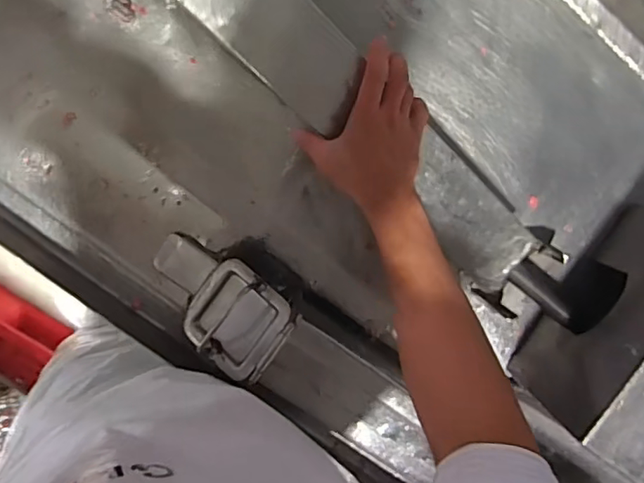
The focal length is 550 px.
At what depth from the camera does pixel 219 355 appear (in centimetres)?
66.3

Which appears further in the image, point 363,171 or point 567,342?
point 567,342

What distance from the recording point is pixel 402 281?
50.7cm

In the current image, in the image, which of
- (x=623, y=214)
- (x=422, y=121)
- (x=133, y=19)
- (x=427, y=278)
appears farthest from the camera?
(x=623, y=214)

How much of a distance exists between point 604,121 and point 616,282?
0.225 m

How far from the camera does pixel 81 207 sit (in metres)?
0.721

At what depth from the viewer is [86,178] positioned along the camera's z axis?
713 mm

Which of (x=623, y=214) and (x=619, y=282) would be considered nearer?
(x=619, y=282)

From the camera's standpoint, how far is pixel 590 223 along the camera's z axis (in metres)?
0.759

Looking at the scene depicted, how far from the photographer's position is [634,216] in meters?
0.746

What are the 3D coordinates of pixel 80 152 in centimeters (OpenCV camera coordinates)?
(-30.0, -11.3, 70.2)

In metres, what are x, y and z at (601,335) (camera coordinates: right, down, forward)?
(0.346, 0.115, 0.662)

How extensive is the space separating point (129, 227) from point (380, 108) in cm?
38.5

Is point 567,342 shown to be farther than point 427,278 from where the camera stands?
Yes

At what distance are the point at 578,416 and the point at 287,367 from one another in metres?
0.341

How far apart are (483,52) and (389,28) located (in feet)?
0.435

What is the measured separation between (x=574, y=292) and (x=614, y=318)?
0.292 ft

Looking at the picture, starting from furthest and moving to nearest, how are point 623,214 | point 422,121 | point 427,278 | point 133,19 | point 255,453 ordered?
1. point 623,214
2. point 133,19
3. point 422,121
4. point 427,278
5. point 255,453

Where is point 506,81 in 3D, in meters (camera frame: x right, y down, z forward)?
(0.251, -0.217, 0.711)

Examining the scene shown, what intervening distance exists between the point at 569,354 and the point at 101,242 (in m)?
0.621

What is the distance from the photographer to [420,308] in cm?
49.6

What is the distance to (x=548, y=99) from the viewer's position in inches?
28.25

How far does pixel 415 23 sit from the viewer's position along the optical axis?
2.259 ft
